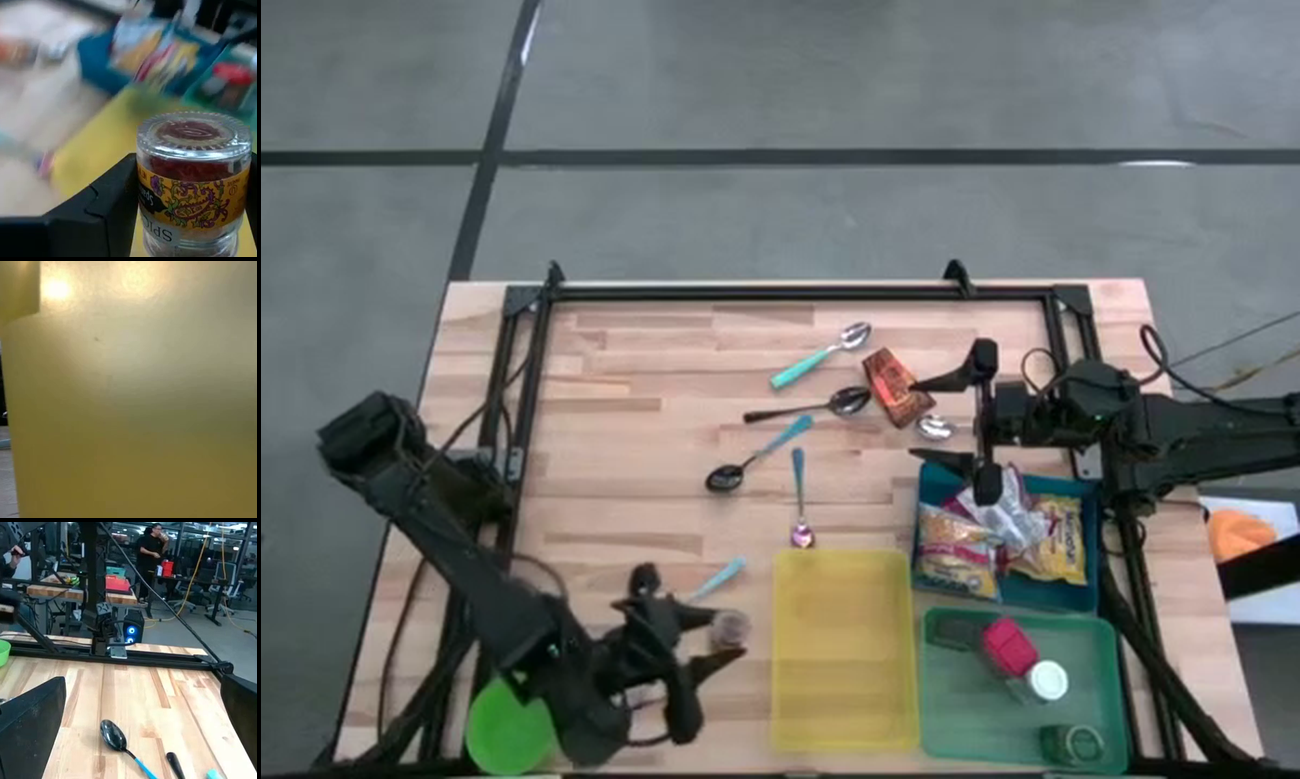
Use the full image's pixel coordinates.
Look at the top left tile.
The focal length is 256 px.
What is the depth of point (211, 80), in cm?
40.7
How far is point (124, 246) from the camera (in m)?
0.078
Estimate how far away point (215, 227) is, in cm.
8.2
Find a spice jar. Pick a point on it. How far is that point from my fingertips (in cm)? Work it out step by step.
Where the fingertips would meet: at (187, 162), depth ≈ 11.0 cm
Spice jar: at (194, 186), depth ≈ 7.6 cm
Ahead = object depth - fingertip depth = 7.6 - 11.0 = -3.4 cm
Right of the fingertips ≈ -0.1 cm
Down from the fingertips ≈ 0.1 cm
Total distance = √(ahead² + right² + down²) = √((-3.4)² + (-0.1)² + 0.1²) = 3.4 cm
